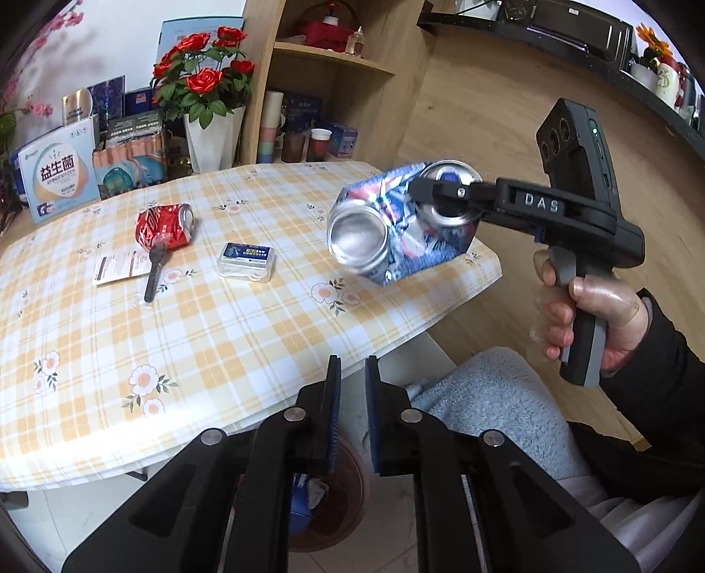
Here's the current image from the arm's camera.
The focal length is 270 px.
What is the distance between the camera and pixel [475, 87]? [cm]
58.2
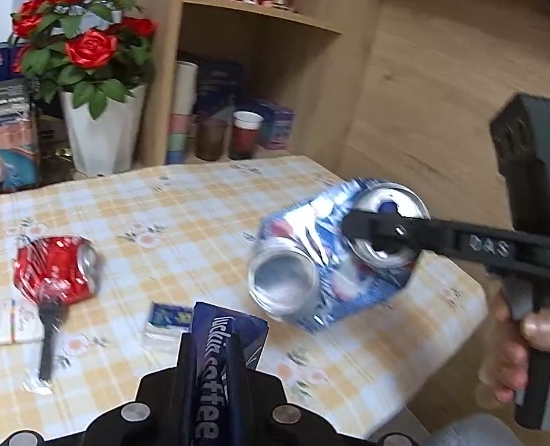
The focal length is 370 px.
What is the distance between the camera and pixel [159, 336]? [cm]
36.6
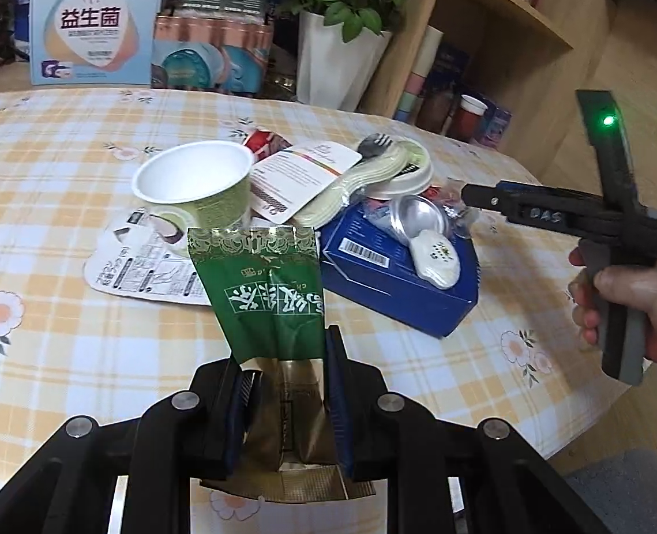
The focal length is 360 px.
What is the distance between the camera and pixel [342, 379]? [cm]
9.1
